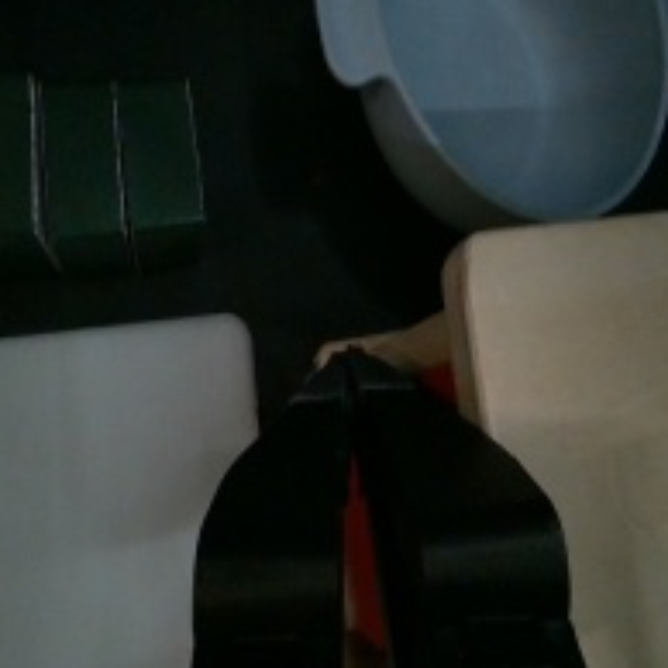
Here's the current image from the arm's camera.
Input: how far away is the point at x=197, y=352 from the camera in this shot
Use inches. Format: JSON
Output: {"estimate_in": 8.0}
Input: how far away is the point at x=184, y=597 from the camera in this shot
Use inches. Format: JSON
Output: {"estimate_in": 7.4}
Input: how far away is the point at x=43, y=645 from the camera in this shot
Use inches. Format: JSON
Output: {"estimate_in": 6.9}
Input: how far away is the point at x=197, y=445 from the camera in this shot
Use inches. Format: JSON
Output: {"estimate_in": 7.8}
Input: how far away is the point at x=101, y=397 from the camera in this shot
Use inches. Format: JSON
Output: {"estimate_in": 7.6}
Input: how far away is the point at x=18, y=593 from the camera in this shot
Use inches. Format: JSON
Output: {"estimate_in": 6.9}
